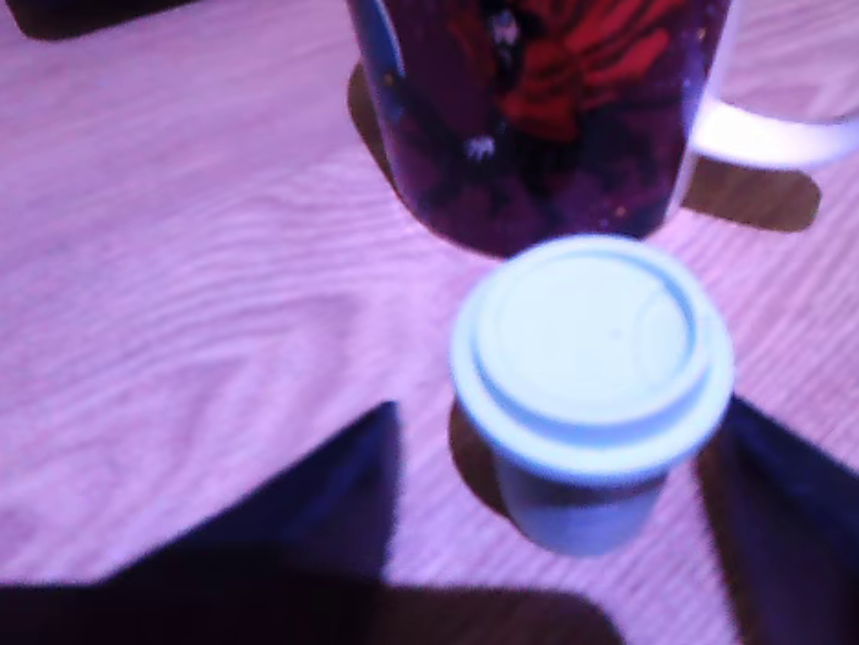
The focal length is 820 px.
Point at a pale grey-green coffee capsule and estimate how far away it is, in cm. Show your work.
Pixel: (590, 398)
Opposite edges: (482, 446), (723, 321)
Size in the image = sqrt((723 - 482)^2 + (446 - 321)^2) = 271 px
Actual size: about 3.5 cm
Depth = focal length * actual size / size in the image = 820 * 3.5 / 271 = 10.6 cm
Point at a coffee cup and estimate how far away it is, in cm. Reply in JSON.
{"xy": [554, 66], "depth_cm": 13.1}
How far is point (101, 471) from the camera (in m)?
0.14
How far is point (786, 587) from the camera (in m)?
0.10
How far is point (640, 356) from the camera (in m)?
0.10
